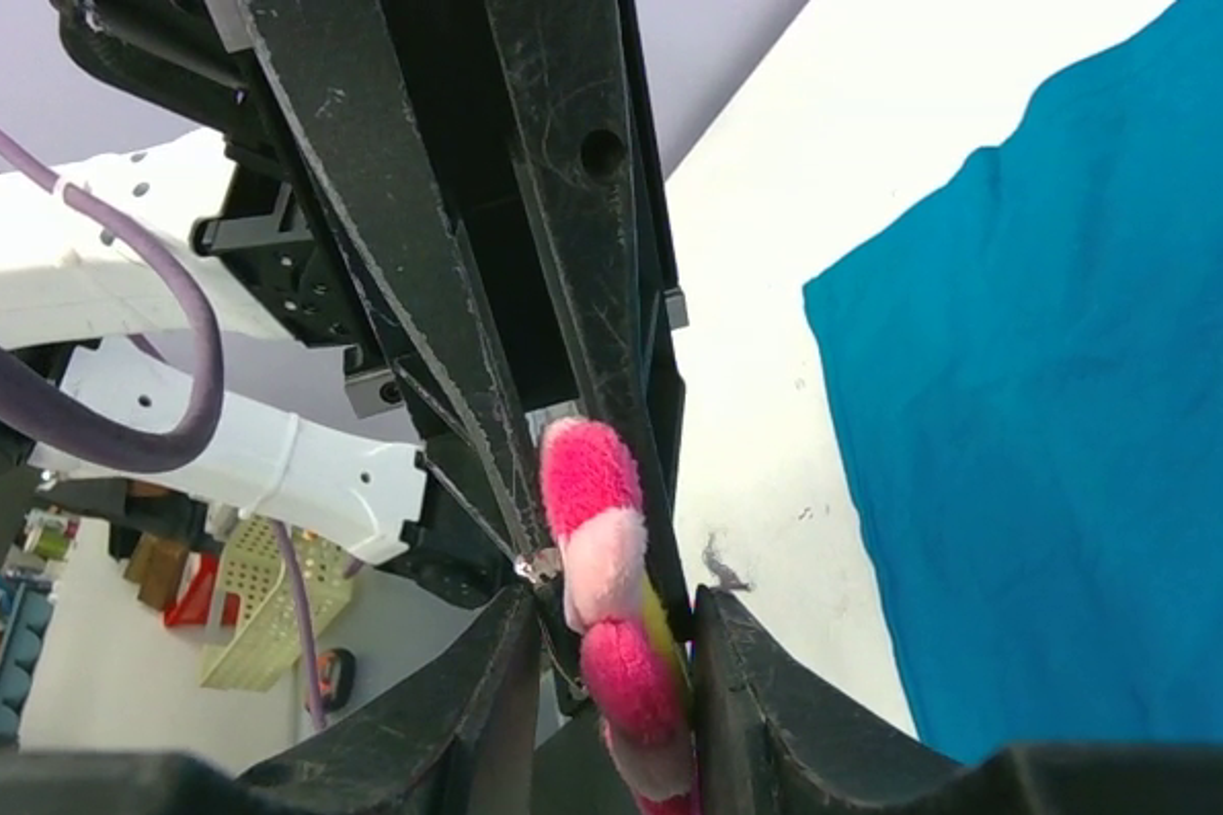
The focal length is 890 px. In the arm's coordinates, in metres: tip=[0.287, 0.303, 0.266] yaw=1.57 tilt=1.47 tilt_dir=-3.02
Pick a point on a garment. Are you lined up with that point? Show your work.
Garment: at (1160, 337)
Where the gripper would land if lowered straight down: (613, 600)
Gap right in the picture ~ 0.033 m
Gap up in the picture ~ 0.174 m
Picture right, in the arm's axes = (cos(yaw), sin(yaw)) = (cos(1.57), sin(1.57)) = (0.001, 1.000)
Picture up, in the arm's axes = (-sin(yaw), cos(yaw)) = (-1.000, 0.001)
Move = gap right * picture right + gap up * picture up = 0.033 * (0.001, 1.000) + 0.174 * (-1.000, 0.001) = (-0.174, 0.033) m
Goal = tip + move = (0.287, 0.303) + (-0.174, 0.033) = (0.113, 0.336) m
Length of the move = sqrt((-0.174)**2 + 0.033**2) = 0.177 m
Lined up (within 0.02 m)? 0.177 >= 0.02, so no
